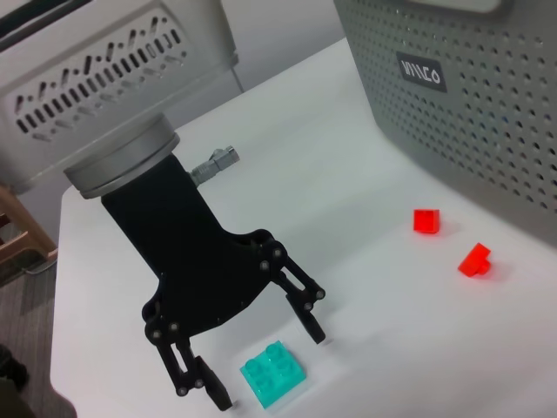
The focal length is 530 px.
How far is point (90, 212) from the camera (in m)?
0.643
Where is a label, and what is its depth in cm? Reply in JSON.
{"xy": [419, 70], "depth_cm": 34.8}
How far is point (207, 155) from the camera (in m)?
0.636
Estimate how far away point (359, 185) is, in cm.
46.2
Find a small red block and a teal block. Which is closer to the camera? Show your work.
Small red block: at (426, 219), depth ≈ 38.0 cm
Teal block: at (271, 374), depth ≈ 32.3 cm
Compare the depths: 32.3 < 38.0
Answer: teal block
